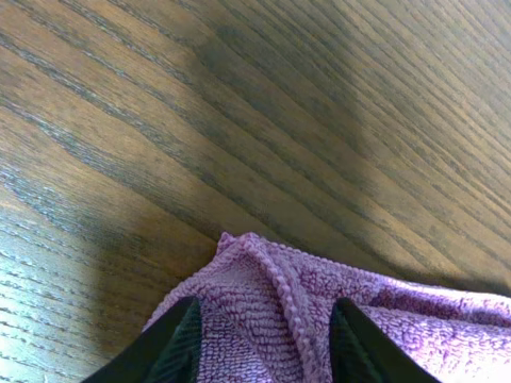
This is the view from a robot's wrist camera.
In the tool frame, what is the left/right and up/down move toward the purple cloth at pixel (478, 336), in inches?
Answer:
Go 3.6 in to the right and 1.8 in down.
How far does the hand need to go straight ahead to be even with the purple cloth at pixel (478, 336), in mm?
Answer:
32 mm ahead.
